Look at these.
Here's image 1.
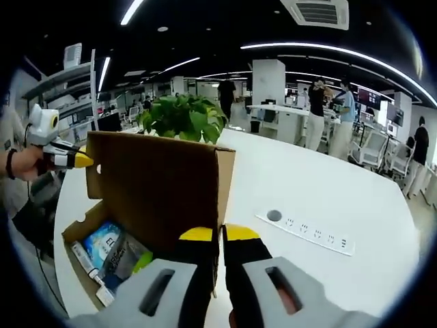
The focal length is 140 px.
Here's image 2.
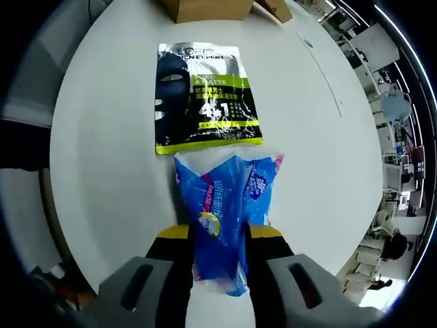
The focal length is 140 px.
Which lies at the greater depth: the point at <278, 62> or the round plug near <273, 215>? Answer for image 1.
the point at <278, 62>
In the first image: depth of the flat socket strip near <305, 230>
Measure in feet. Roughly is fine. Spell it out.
one foot
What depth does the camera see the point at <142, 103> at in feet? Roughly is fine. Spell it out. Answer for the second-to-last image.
seventeen feet
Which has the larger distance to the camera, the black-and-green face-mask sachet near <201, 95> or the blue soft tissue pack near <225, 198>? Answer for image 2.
the black-and-green face-mask sachet
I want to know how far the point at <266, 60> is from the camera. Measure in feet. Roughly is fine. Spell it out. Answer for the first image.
fourteen feet
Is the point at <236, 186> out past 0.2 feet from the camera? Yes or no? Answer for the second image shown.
yes
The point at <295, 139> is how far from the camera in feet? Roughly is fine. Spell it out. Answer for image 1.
nine feet
